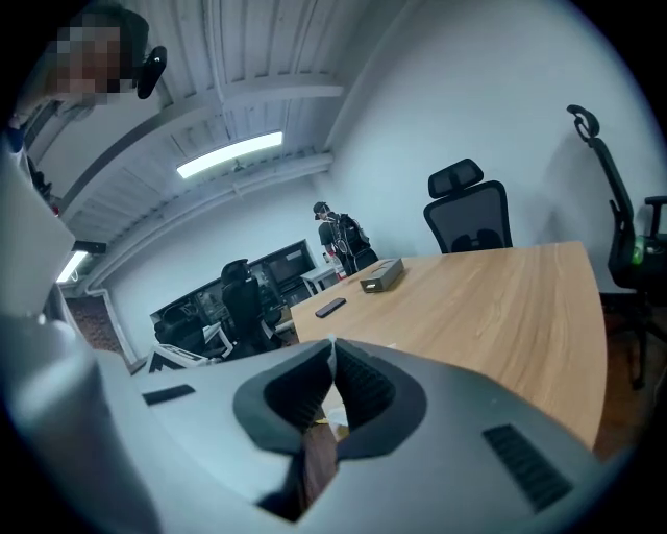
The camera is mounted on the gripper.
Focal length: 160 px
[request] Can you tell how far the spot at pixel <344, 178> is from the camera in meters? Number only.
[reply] 2.46
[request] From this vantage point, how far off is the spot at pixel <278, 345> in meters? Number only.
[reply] 1.21
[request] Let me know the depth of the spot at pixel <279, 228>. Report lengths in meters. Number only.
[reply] 2.84
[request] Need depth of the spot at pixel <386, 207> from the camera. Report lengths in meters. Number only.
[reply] 1.96
